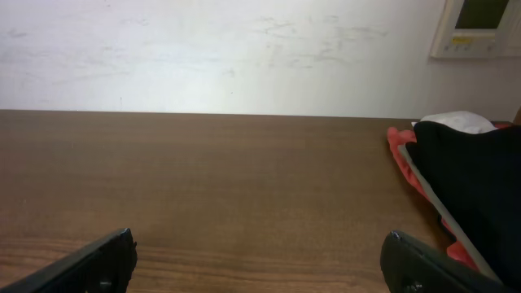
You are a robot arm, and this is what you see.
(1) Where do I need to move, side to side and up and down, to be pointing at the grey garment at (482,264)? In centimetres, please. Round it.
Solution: right 22, down 14
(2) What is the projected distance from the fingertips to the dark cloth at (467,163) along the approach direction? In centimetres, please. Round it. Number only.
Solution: 26
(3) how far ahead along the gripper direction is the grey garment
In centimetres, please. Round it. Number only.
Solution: 12
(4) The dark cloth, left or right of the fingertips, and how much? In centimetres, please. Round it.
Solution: right 30
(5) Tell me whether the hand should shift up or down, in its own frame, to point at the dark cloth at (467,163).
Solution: down
